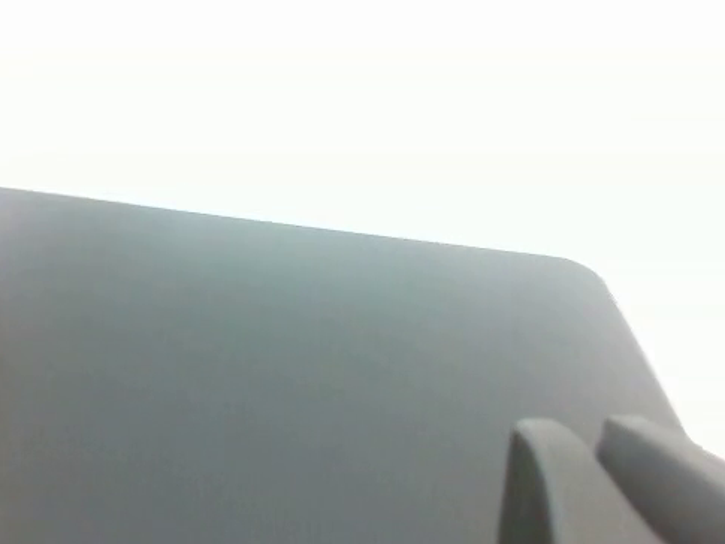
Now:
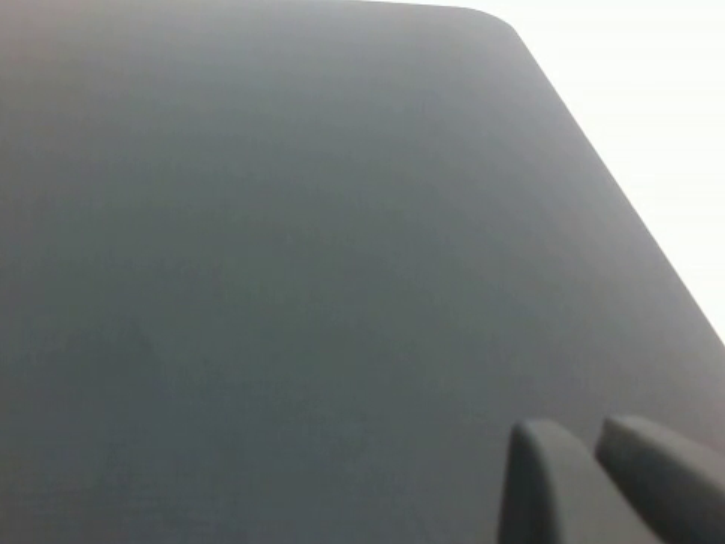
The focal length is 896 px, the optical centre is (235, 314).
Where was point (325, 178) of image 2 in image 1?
[367, 471]
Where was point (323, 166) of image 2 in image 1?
[365, 458]
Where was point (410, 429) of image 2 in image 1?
out of view
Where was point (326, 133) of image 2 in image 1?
[368, 422]
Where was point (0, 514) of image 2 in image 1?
out of view
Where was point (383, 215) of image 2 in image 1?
[421, 513]
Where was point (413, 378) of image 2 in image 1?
out of view
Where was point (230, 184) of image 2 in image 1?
[279, 477]
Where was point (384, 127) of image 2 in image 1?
[423, 416]
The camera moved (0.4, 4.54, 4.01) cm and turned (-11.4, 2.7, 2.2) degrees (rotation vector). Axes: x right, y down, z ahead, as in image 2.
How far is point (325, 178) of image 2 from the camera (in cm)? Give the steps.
In image 1: (367, 471)
Lens distortion: small
Without the rotation = (367, 471) rotated by (11.4, -2.7, -2.2) degrees = (325, 287)
Shift in y = 287 − 178 = 109 px
Pixels from centre = 287 − 314 = -27 px
Depth = (focal length × move down − pixels from centre × move ahead) / shift = (896 × 4.54 − (-27) × 4.01) / 109 = (4067.84 − (-108.27)) / 109 = 4176.11 / 109 = 38.3 cm
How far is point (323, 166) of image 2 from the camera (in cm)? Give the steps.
In image 1: (365, 458)
Lens distortion: small
Without the rotation = (365, 458) rotated by (11.4, -2.7, -2.2) degrees = (323, 274)
Shift in y = 274 − 166 = 108 px
Pixels from centre = 274 − 314 = -40 px
Depth = (focal length × move down − pixels from centre × move ahead) / shift = (896 × 4.54 − (-40) × 4.01) / 108 = (4067.84 − (-160.4)) / 108 = 4228.24 / 108 = 39.2 cm
